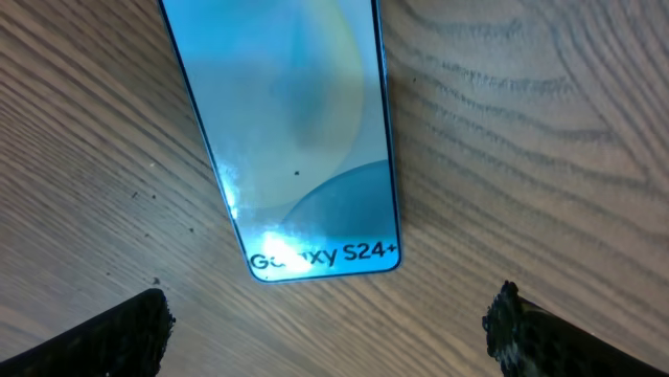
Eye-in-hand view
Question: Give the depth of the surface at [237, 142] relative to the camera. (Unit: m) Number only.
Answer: 0.137

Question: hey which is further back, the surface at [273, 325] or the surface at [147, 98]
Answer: surface at [273, 325]

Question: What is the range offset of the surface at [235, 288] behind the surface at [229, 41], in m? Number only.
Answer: 0.062

